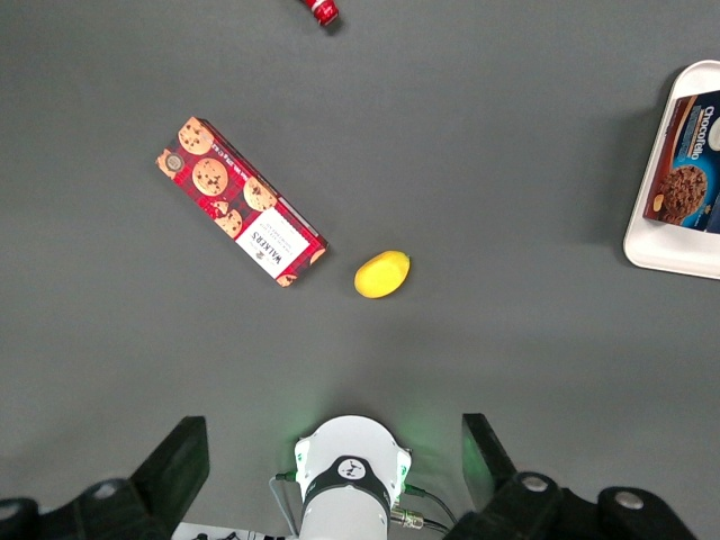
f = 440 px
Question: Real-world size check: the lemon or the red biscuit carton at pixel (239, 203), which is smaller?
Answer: The lemon.

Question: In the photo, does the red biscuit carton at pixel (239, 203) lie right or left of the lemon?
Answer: Left.

